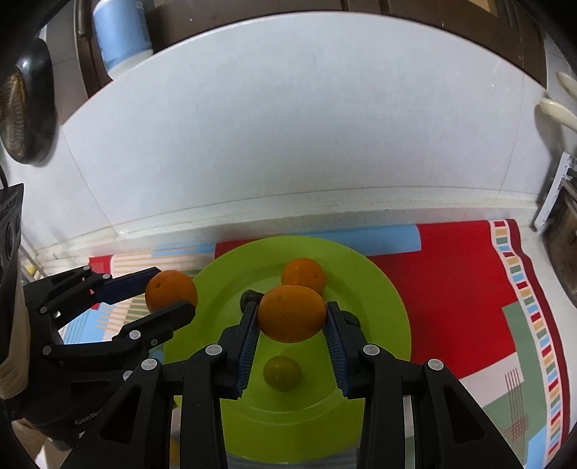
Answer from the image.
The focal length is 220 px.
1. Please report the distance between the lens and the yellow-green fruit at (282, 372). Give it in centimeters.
Around 14 centimeters
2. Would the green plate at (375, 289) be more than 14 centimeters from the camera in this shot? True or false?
True
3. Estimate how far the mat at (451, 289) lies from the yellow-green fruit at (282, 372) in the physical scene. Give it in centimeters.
Around 19 centimeters
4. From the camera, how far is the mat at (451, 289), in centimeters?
Around 19 centimeters
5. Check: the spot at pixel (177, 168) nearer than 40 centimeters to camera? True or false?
True
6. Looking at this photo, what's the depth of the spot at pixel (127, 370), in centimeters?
Around 8 centimeters
